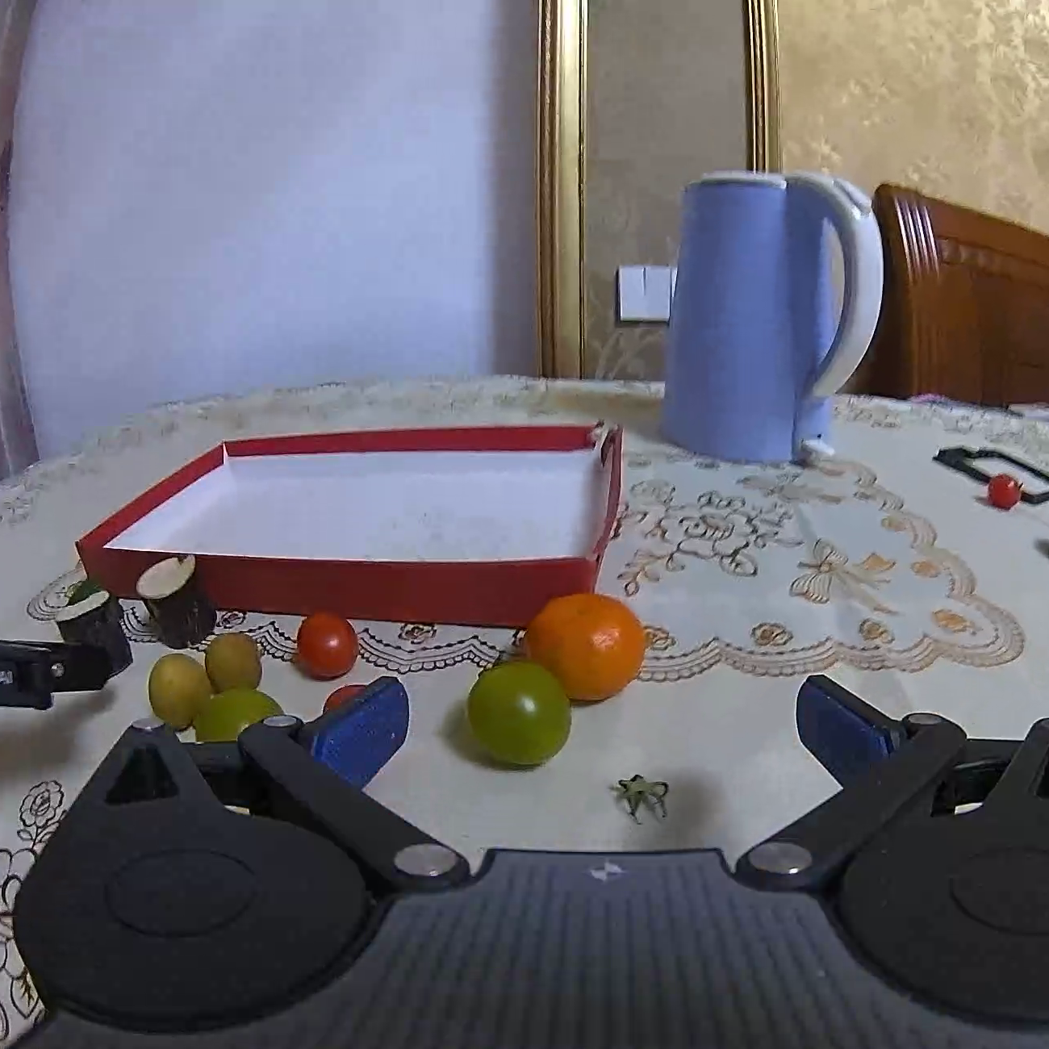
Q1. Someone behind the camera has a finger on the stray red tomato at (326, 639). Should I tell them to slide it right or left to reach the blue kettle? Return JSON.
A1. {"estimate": "right"}

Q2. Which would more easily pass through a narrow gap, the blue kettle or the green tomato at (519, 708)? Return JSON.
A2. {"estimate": "the green tomato"}

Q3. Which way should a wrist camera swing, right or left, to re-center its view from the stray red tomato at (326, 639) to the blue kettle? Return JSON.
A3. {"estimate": "right"}

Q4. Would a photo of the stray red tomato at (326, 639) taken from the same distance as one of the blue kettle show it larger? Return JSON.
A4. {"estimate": "no"}

